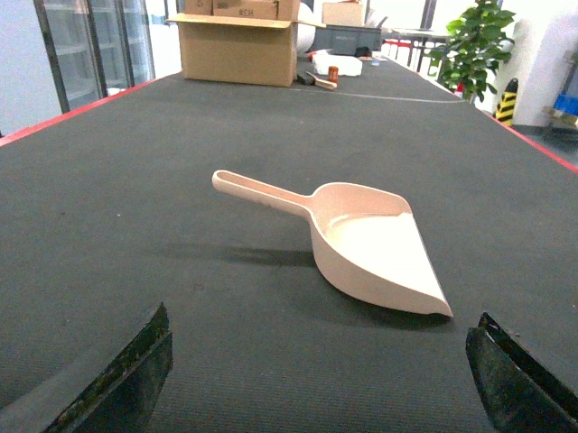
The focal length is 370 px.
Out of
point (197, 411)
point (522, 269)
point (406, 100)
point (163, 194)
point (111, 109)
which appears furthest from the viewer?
point (406, 100)

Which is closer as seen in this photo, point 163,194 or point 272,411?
point 272,411

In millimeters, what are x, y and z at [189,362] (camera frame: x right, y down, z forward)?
(-97, 124, 324)

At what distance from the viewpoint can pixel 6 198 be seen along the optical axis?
560 mm

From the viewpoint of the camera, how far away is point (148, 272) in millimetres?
423

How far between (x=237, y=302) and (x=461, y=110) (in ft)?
4.167

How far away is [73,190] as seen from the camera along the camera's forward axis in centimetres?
59.9

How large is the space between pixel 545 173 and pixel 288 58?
3.495 ft

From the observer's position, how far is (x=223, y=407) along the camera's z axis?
292 millimetres

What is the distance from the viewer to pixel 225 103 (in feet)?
4.012

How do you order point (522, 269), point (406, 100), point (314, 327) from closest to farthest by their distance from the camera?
point (314, 327), point (522, 269), point (406, 100)

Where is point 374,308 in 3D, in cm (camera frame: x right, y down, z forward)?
(8.4, 9.1, 39.5)

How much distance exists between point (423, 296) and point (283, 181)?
0.380 meters

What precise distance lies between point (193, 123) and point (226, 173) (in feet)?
2.059

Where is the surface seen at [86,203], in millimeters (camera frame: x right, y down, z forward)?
(-328, -33, 560)

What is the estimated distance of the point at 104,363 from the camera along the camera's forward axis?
0.074 metres

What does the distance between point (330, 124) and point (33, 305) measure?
878mm

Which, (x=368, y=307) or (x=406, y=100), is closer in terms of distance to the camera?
(x=368, y=307)

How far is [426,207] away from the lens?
623 millimetres

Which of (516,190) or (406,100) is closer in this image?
(516,190)

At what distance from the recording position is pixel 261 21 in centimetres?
137.3

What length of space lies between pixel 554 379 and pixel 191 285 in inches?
15.02

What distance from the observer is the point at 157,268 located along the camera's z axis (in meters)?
0.432
